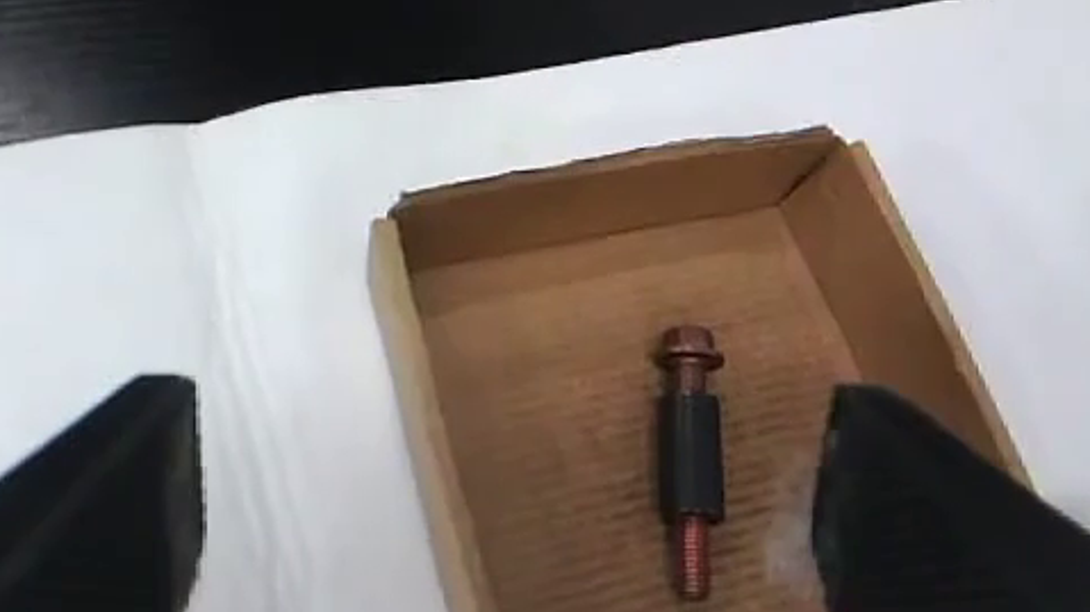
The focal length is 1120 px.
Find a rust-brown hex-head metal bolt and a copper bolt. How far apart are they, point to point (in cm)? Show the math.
Rust-brown hex-head metal bolt: pixel (688, 422), depth: about 31.5 cm
Copper bolt: pixel (688, 358), depth: about 32.7 cm
Offset across the image: about 1.6 cm
Depth offset = 32.7 - 31.5 = 1.2 cm
Total distance = sqrt(offset across the image^2 + depth offset^2) = sqrt(1.6^2 + 1.2^2) = 2.0 cm
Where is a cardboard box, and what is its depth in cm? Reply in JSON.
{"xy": [526, 290], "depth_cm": 34.1}
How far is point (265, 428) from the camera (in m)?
0.305
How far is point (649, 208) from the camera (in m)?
0.351
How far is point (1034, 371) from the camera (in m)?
0.372
